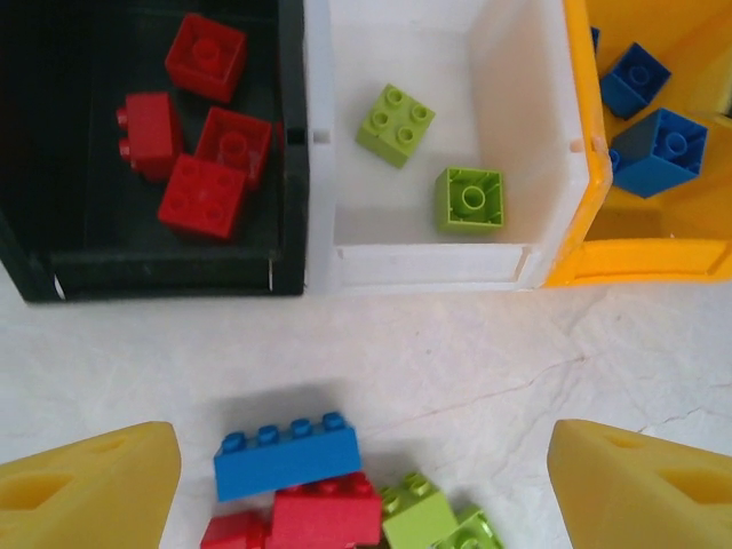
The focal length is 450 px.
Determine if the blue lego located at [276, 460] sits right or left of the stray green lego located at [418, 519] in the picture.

Left.

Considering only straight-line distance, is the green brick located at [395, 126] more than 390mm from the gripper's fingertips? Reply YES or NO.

NO.

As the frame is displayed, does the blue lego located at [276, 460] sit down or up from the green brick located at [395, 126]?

Down.

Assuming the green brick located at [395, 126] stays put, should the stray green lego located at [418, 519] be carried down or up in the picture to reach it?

Up.

